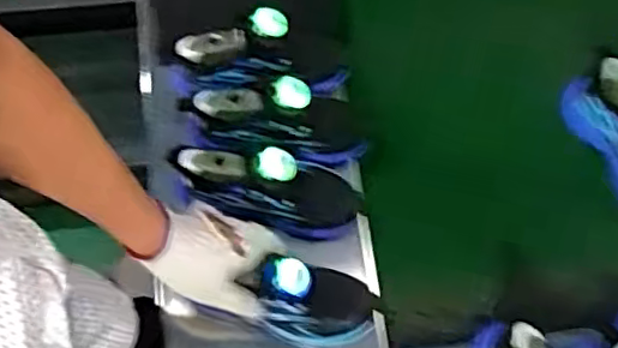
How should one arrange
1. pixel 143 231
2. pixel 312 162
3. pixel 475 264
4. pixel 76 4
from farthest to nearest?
pixel 76 4, pixel 475 264, pixel 312 162, pixel 143 231

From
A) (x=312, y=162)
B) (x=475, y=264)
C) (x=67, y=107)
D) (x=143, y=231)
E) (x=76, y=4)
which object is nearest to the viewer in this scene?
(x=67, y=107)

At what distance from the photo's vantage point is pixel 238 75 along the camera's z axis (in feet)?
2.575

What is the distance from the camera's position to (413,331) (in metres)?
0.769

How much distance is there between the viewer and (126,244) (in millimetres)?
591

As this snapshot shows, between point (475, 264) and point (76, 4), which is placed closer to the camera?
point (475, 264)

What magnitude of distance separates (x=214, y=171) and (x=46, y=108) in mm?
274

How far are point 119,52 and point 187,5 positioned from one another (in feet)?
1.152

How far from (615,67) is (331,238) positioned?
36.9cm

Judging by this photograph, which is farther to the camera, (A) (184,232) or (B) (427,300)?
(B) (427,300)

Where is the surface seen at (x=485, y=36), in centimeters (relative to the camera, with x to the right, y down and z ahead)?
(24.7, -19.3, 100.7)

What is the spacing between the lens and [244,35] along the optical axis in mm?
758

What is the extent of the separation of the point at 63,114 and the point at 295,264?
280 mm

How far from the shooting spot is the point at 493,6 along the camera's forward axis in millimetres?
1010

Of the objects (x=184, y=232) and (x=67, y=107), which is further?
(x=184, y=232)

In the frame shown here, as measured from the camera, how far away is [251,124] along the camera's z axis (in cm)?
75.7

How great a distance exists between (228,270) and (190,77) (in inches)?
10.18

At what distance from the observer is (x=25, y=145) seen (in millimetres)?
478

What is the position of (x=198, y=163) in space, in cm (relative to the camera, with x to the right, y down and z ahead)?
(-11.4, -1.0, 71.8)

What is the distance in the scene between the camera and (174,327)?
0.850 metres

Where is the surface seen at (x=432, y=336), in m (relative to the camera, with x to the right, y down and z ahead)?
(0.135, 0.179, 0.768)

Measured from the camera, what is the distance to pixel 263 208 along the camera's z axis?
73.4cm

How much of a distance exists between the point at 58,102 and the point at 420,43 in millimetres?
653
